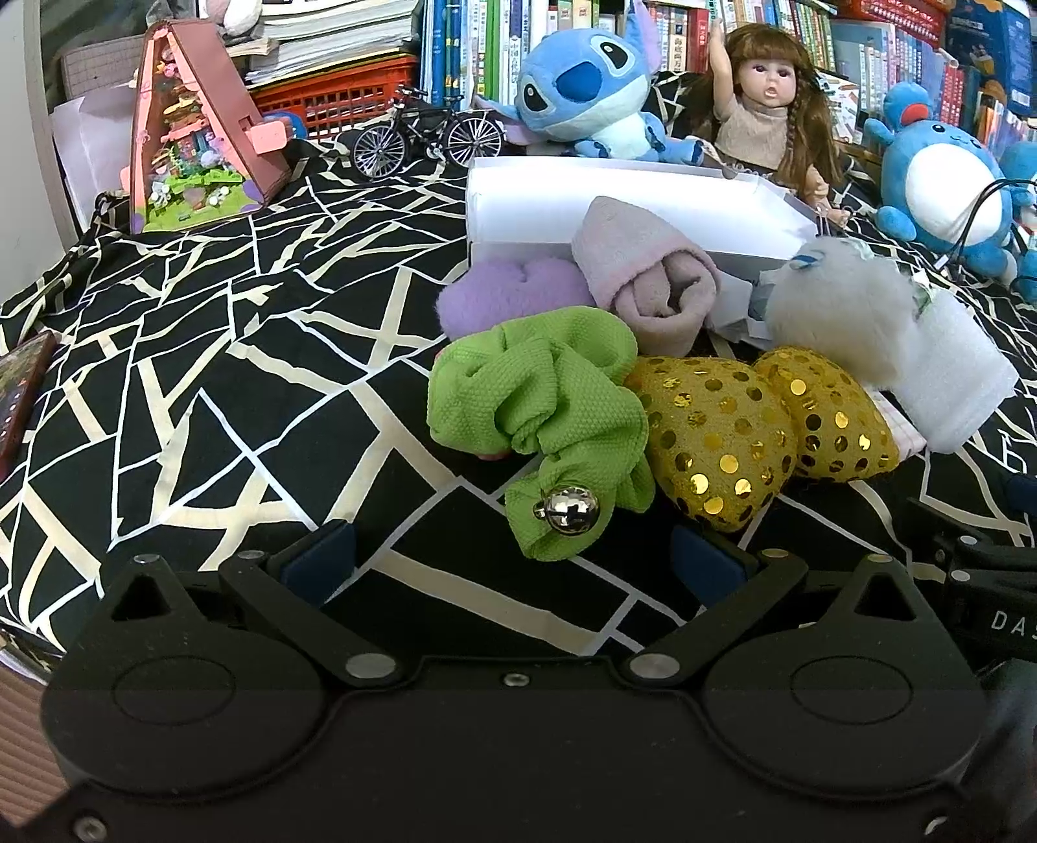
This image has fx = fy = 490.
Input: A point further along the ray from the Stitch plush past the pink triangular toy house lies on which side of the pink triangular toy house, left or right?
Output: left
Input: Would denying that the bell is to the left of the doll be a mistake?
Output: yes
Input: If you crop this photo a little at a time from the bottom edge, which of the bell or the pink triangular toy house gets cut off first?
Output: the bell
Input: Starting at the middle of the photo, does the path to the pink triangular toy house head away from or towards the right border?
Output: away from
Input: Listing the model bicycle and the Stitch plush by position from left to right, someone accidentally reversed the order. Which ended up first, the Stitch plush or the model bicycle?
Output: the Stitch plush
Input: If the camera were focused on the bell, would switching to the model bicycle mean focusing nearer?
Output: no
